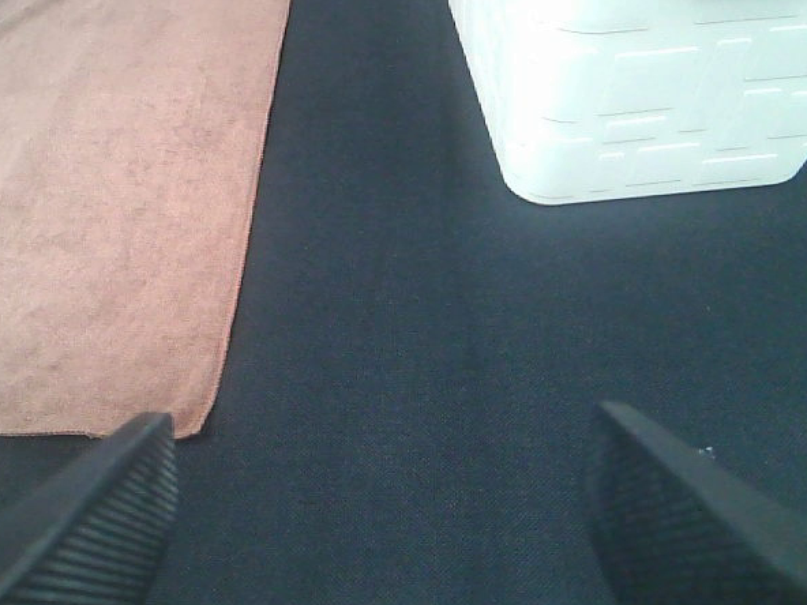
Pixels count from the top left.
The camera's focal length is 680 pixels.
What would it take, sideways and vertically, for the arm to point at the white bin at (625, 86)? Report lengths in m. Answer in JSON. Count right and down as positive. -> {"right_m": 0.129, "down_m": -0.041}
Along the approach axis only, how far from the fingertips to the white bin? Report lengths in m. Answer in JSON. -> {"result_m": 0.250}
